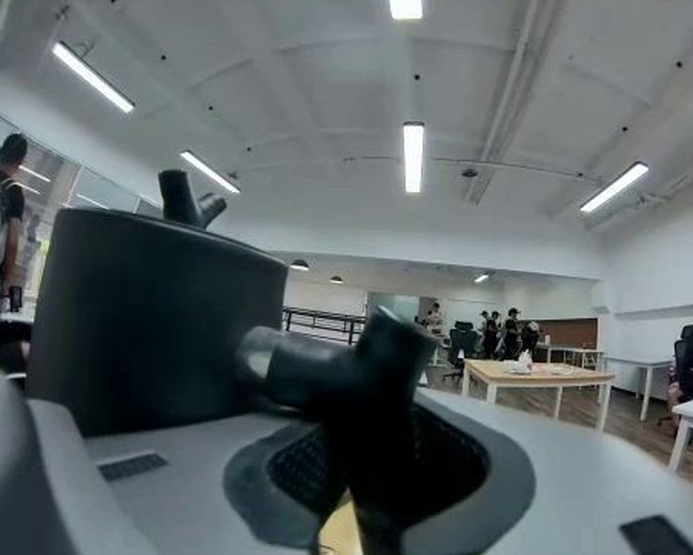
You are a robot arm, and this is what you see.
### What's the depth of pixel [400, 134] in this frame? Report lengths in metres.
about 3.20 m

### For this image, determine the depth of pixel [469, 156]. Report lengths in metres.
about 3.16 m

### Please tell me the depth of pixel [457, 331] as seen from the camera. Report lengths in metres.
about 3.91 m

